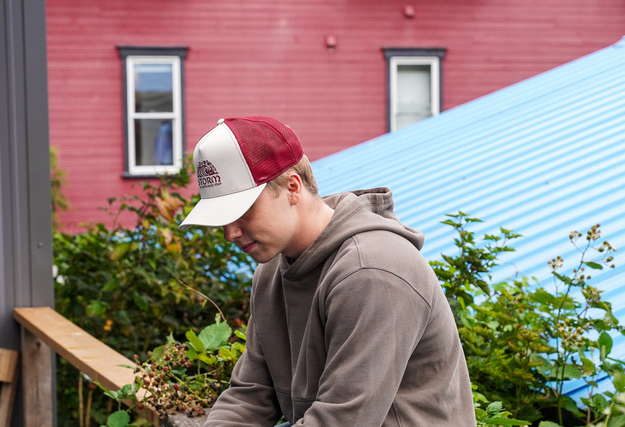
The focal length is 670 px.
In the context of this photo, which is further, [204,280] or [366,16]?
[366,16]

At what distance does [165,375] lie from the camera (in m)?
2.06

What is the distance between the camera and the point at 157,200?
3.57 m

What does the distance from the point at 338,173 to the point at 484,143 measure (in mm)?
1394

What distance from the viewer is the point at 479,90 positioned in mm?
11742

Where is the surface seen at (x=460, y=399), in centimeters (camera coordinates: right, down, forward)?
(34, 42, 153)

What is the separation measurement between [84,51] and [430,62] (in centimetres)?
576

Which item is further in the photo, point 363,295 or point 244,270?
point 244,270

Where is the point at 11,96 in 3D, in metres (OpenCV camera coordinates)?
(-1.51, -0.59, 3.38)

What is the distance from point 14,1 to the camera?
340 centimetres

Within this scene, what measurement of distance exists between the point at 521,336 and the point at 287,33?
32.1ft

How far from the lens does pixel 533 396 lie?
2078 millimetres

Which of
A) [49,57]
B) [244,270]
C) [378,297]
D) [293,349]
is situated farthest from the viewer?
[49,57]

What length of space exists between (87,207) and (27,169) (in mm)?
7555

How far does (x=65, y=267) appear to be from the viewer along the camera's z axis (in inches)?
151

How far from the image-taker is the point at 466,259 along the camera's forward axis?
224 cm

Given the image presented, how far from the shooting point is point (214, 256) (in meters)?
3.76

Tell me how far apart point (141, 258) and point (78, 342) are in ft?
2.77

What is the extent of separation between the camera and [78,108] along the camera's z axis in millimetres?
10633

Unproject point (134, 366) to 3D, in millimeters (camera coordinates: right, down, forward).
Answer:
(-581, 499, 2193)

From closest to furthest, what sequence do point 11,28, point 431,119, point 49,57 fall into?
point 11,28
point 431,119
point 49,57

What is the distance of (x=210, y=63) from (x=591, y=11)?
6.78 meters

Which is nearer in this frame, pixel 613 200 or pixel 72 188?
pixel 613 200
